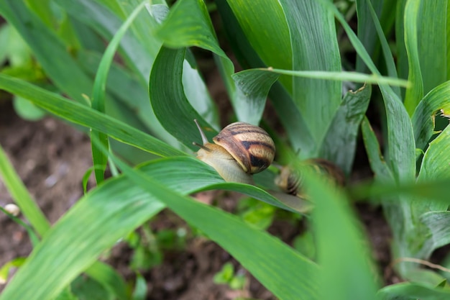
the green grass blade at pixel (345,77) depth from viewpoint (cm):
28.0
